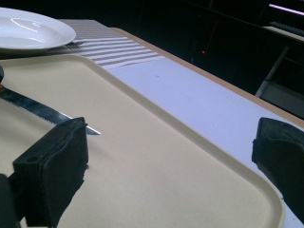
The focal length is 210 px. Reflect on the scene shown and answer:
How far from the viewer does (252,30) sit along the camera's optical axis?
1.055m

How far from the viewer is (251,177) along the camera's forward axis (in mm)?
225

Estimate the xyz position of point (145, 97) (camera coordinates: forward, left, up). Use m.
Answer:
(0.303, 0.010, 0.024)

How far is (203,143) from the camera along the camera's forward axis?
25.5 cm

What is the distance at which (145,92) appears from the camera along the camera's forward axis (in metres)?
0.345

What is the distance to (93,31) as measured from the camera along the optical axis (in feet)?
1.796

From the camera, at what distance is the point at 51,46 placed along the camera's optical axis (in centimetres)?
32.3

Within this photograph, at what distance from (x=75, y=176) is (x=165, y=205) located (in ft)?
0.413

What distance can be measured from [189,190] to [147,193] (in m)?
0.043

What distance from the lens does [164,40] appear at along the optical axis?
1.645 metres

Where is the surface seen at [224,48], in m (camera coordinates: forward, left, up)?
(1.700, -0.602, 0.539)

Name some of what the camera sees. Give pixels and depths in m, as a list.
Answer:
- tray (152, 157): 0.226 m

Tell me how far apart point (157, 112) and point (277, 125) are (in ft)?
0.707

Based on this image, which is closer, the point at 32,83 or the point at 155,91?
the point at 32,83

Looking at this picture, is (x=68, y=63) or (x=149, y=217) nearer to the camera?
(x=149, y=217)

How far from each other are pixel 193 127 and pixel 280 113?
252 millimetres

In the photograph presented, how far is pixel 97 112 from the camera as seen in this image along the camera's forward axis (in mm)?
265

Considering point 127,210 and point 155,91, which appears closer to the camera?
point 127,210
